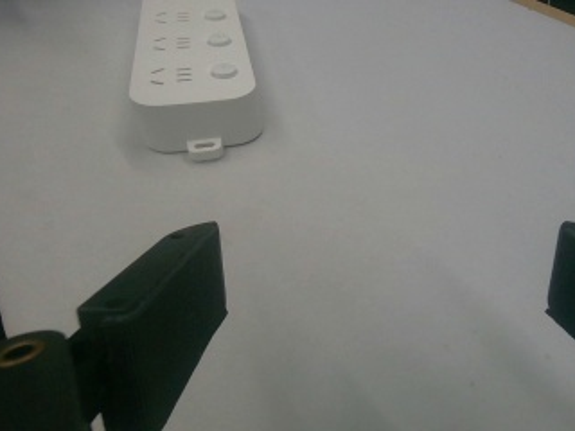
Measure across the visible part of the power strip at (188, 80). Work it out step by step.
Actual span ≈ 6.7 cm
Edges: (132, 80), (254, 80)
Span in pixels = 254 − 132 = 122 px
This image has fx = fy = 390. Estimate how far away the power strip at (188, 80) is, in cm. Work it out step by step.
Distance = focal length × actual span ÷ span in pixels = 390 × 6.7 ÷ 122 = 21.4 cm
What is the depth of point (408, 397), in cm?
14.2
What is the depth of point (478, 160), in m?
0.240
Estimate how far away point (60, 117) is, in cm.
23.8
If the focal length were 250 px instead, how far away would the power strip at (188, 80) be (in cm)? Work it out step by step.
Distance = focal length × actual span ÷ span in pixels = 250 × 6.7 ÷ 122 = 13.7 cm
